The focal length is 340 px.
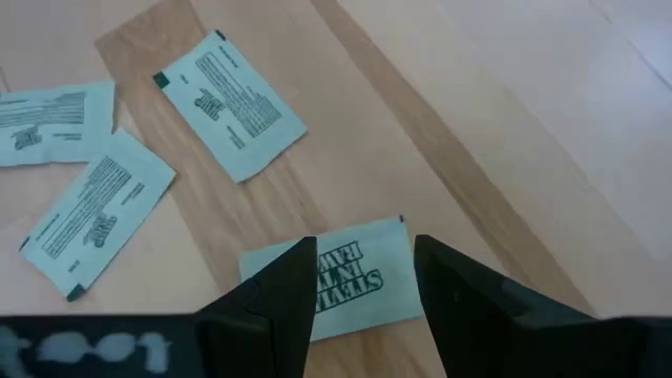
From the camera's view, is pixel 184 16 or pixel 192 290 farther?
pixel 184 16

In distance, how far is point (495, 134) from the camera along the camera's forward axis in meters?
0.128

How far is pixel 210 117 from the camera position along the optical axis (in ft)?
0.452

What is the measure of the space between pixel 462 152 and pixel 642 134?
0.214 ft

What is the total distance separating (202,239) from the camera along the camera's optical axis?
0.129 metres

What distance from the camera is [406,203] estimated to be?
0.125 metres

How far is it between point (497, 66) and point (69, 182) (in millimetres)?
179

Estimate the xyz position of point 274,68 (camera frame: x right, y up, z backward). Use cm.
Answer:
(-2.6, 5.1, -14.1)

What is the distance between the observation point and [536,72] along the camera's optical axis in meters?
0.131

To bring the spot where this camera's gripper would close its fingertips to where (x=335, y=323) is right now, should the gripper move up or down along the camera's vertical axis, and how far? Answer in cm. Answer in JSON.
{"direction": "down", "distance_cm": 2.7}

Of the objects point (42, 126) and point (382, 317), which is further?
point (42, 126)

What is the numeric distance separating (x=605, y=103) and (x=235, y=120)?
0.142 meters

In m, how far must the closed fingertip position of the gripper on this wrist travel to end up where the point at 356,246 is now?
0.014

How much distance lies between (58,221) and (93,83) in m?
0.060

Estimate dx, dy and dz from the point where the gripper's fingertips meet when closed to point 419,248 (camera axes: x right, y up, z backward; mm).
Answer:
(14, 3, 10)

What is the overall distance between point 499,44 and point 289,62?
85 millimetres

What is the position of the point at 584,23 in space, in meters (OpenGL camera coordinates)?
(0.098, 0.067, -0.134)

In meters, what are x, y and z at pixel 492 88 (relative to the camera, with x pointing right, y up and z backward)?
(0.060, 0.040, -0.132)

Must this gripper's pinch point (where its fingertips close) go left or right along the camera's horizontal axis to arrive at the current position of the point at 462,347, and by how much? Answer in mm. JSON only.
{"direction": "right", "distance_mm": 17}

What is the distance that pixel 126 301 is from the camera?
0.127 m

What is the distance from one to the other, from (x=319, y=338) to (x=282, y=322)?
0.062m

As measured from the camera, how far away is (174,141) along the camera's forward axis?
0.138 metres

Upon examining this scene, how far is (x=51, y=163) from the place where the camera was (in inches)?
5.54

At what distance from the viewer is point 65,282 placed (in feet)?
0.424
